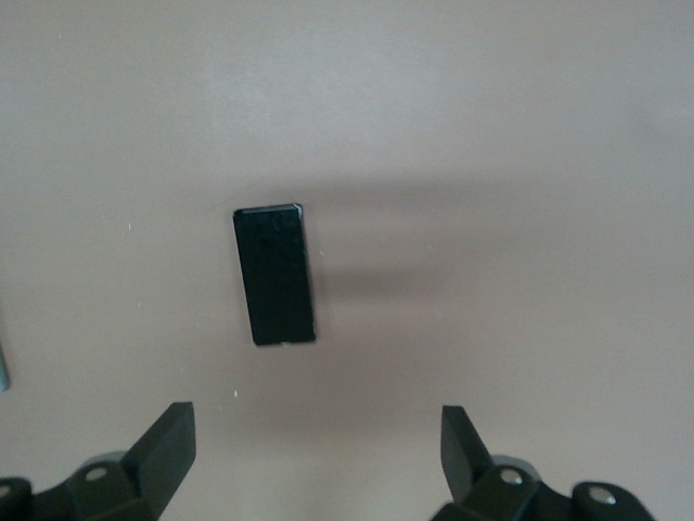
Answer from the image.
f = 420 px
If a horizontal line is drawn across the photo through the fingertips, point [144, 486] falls below it.
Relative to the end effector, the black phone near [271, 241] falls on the left.
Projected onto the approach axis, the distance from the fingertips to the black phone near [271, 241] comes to 289 mm.
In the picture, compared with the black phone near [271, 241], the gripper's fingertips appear lower.
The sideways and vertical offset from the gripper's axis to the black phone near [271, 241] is 69 mm to the left and 49 mm up.
